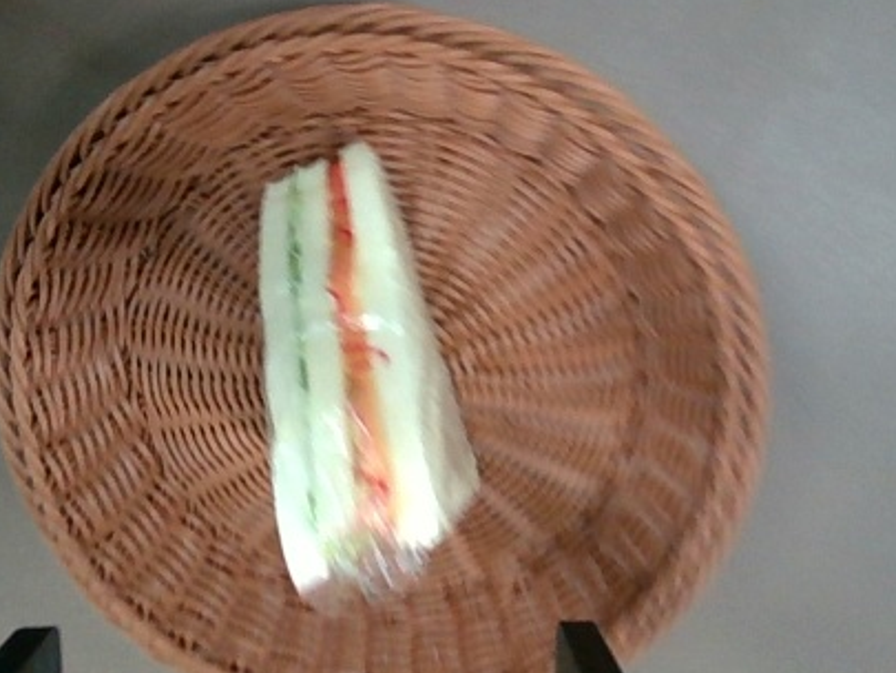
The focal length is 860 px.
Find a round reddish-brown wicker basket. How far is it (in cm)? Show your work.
Pixel: (620, 308)
Edge pixels: (53, 546), (704, 187)
Size in the image = sqrt((704 - 53)^2 + (546 - 187)^2) = 743 px
Actual size ≈ 28.0 cm
Depth = focal length * actual size / size in the image = 860 * 28.0 / 743 = 32.4 cm
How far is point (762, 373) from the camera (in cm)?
31.7
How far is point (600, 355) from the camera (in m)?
0.355
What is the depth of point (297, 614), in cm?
37.1
